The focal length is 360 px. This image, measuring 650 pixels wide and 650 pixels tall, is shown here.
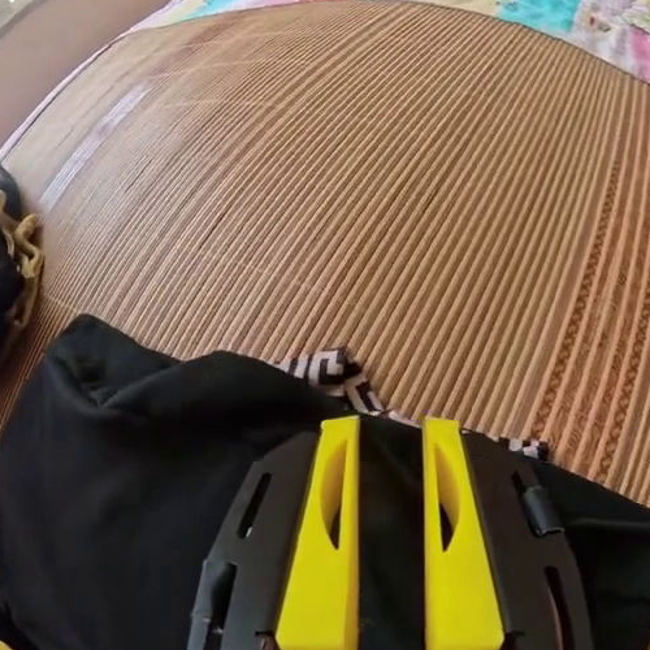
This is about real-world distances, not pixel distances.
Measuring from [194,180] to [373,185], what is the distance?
0.194 m

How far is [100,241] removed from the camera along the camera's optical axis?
1.283 ft

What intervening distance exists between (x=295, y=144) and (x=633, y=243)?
33.1 cm

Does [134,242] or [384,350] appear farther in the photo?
[134,242]

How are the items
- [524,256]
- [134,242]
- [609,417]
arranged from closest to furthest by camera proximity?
[609,417], [524,256], [134,242]

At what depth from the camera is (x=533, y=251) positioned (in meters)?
0.264

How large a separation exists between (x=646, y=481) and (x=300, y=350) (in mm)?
266

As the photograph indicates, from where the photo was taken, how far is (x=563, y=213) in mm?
276

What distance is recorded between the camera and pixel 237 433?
0.221 m

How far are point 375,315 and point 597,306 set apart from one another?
174mm

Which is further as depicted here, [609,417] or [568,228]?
[568,228]

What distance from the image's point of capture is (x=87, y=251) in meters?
0.392

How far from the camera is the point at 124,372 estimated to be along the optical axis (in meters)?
0.260

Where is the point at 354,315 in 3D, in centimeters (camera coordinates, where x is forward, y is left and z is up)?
(26.0, -2.0, 0.7)

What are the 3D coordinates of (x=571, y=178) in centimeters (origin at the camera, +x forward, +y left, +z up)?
(29.2, -22.0, 15.6)

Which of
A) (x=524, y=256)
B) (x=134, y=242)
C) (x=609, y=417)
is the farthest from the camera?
(x=134, y=242)

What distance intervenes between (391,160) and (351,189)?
50 millimetres

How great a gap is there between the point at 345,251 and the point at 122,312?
20.8cm

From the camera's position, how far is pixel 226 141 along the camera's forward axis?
0.399 metres

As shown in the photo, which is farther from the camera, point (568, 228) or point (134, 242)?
point (134, 242)

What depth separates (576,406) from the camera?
0.204 metres

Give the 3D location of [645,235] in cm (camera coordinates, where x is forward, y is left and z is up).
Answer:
(25.3, -27.9, 10.5)

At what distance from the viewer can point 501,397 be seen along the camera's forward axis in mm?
218
